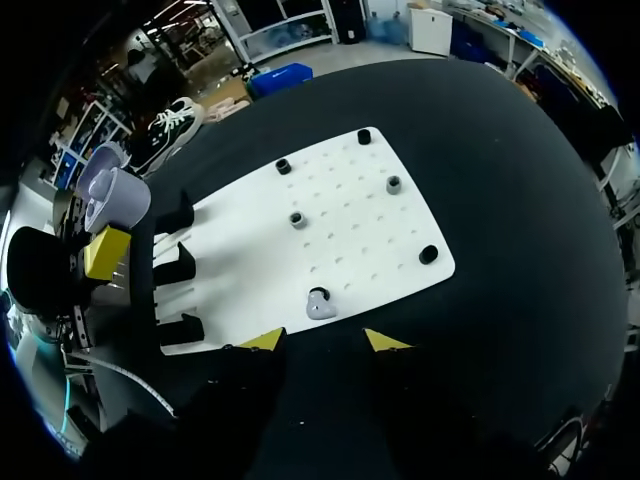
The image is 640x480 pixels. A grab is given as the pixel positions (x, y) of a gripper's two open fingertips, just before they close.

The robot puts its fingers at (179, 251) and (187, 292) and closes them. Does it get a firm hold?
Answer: Yes

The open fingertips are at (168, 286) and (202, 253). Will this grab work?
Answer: No

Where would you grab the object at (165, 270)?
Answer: [[173, 297], [189, 245]]

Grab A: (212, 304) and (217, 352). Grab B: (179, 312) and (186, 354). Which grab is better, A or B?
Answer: B

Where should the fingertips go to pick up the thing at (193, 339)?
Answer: [[181, 311], [189, 355]]

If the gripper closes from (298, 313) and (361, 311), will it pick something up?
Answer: Yes

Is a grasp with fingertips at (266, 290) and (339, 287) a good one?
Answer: No

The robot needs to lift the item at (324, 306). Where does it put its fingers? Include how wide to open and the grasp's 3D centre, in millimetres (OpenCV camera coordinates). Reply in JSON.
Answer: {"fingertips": [[287, 321], [370, 290]], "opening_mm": 60, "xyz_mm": [2, 37, 136]}

